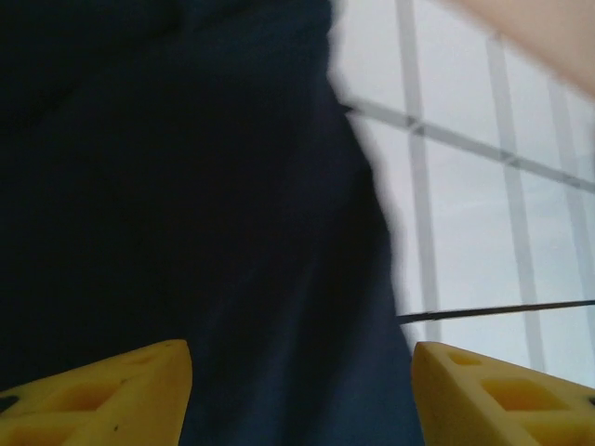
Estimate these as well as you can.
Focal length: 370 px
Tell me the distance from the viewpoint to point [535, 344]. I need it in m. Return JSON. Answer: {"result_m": 0.225}
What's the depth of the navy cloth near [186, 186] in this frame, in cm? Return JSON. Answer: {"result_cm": 11.9}
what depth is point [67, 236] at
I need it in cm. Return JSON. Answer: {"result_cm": 9.9}
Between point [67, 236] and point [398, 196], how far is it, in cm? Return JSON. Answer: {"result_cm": 13.6}
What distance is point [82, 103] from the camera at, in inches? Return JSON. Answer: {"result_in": 4.1}
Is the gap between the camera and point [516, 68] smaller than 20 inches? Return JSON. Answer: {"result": true}
